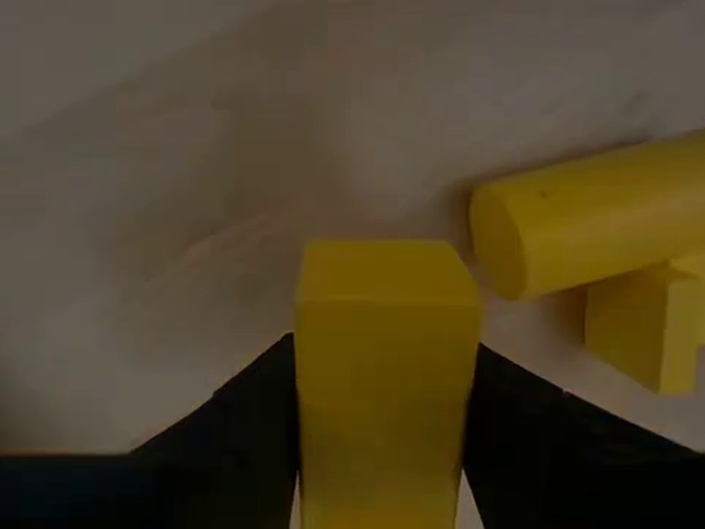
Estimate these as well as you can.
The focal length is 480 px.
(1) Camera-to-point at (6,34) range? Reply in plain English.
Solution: Looks like 106 mm.
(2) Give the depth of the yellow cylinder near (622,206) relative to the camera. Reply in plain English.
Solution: 104 mm or so.
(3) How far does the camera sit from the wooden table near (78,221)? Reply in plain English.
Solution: I'd say 119 mm.
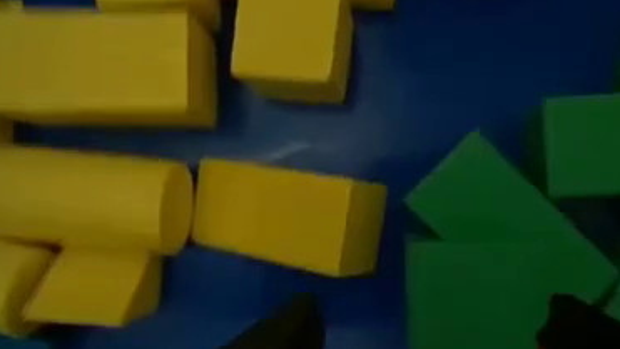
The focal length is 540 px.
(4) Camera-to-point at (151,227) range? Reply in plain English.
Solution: Looks like 169 mm.
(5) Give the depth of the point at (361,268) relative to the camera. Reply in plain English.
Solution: 177 mm or so.
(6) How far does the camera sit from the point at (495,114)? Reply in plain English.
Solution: I'd say 183 mm.
